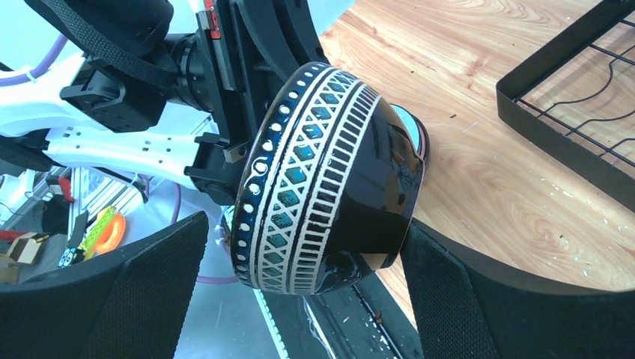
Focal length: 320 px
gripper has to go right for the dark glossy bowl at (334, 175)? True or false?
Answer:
True.
